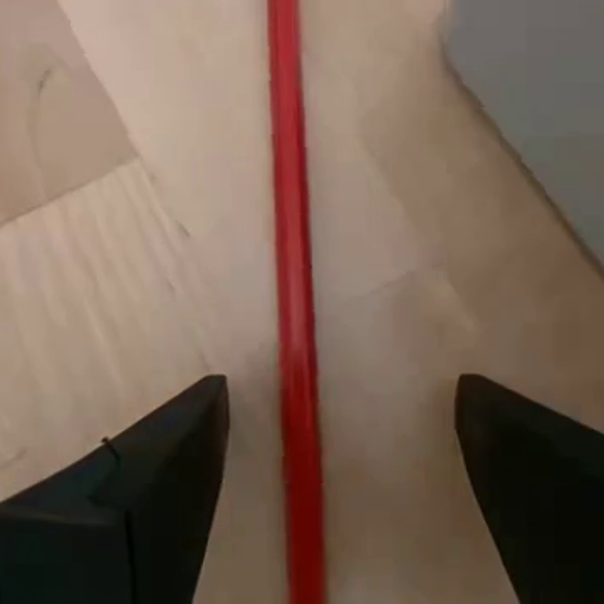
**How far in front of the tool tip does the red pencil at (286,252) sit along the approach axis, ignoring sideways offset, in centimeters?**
1.5

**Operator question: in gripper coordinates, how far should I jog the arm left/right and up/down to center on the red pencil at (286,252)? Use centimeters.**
left: 1.1 / up: 2.6

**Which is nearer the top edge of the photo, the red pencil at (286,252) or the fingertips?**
the red pencil at (286,252)

